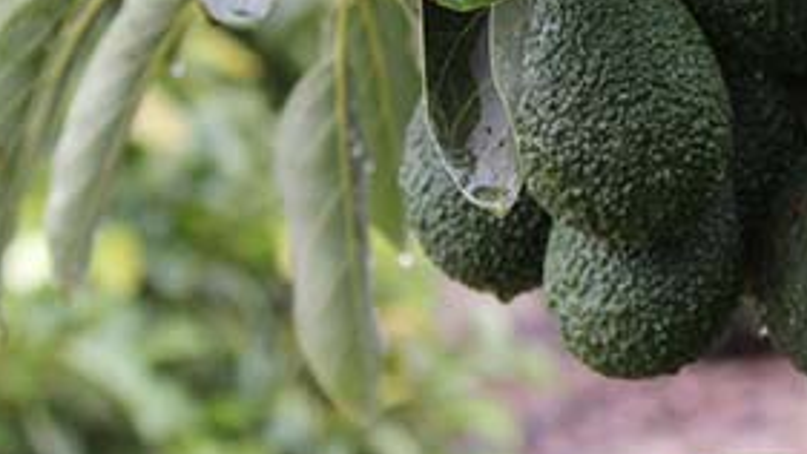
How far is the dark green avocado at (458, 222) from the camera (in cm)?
79.8
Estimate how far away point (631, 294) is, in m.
0.757
